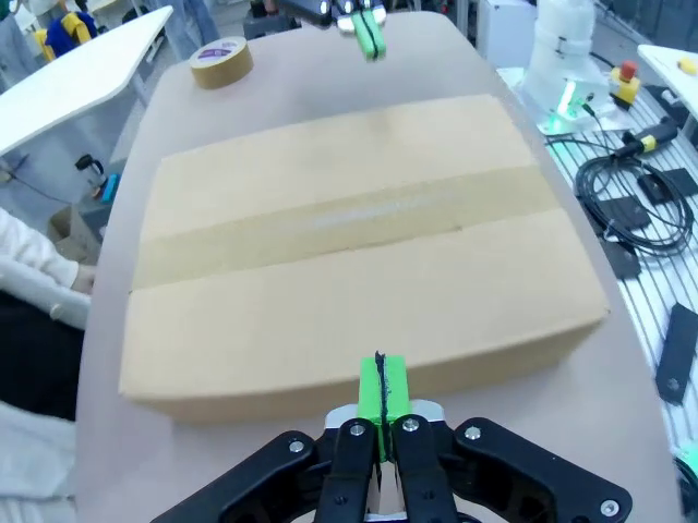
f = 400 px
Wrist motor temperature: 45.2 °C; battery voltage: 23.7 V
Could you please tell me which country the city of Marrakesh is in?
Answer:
Marrakesh is in Morocco.
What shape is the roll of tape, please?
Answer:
It is round, like a ring.
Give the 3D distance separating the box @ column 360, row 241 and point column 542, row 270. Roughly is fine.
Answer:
around 13 cm
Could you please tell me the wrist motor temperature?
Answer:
The wrist motor temperature is 45.2 °C.
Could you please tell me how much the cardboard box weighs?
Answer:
I'm afraid the photo can't show how much the box weighs.
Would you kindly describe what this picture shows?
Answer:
A large cardboard box sealed with tape lies on a table in front of a black gripper with green fingertips, with a roll of tape, a coiled black cable and other equipment around it.
